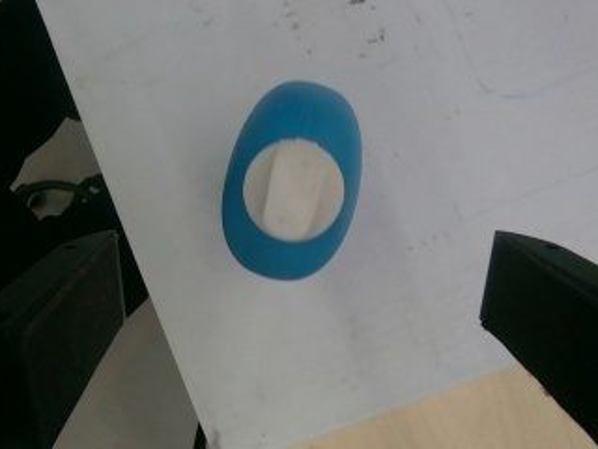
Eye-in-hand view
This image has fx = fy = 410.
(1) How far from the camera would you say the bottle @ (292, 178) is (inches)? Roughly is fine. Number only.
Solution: 5
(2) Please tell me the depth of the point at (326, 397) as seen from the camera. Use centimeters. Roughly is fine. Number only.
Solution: 33
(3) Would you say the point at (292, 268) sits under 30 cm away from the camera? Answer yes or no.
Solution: yes
